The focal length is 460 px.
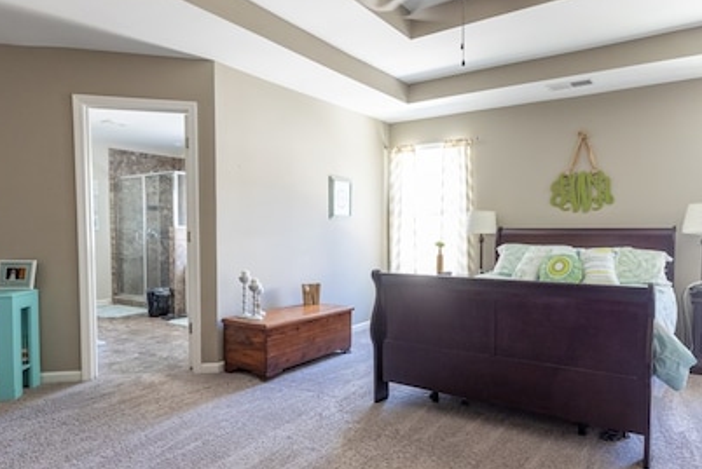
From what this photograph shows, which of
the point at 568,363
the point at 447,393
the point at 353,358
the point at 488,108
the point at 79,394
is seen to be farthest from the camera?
the point at 488,108

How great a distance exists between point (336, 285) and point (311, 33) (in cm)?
263

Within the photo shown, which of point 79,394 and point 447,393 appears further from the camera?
point 79,394

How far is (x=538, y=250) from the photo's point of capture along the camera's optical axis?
414cm

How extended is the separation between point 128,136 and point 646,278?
6.88 metres

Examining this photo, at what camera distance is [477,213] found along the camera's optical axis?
16.0 feet

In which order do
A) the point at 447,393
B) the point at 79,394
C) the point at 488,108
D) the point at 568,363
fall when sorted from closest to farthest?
1. the point at 568,363
2. the point at 447,393
3. the point at 79,394
4. the point at 488,108

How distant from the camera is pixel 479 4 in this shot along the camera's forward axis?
3458mm

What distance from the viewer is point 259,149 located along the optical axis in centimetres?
439

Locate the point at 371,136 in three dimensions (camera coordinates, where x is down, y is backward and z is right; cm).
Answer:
(-120, -576, 29)

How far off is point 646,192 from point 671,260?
69 cm

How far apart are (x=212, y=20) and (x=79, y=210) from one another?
6.03ft

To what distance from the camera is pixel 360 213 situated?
5614 millimetres

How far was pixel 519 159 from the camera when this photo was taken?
16.3 feet

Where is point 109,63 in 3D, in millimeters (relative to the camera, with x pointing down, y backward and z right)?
(-1323, -3877, -1851)

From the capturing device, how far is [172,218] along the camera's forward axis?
7.35 m

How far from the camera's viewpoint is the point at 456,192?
17.8ft

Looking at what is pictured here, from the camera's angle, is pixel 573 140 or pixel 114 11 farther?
pixel 573 140

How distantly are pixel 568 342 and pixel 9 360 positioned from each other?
3.74m

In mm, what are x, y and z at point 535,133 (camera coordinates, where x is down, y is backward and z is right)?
(-1092, -4860, 2020)

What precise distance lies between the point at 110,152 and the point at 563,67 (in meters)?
6.82

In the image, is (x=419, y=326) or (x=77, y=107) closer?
(x=419, y=326)

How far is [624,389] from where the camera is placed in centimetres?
227
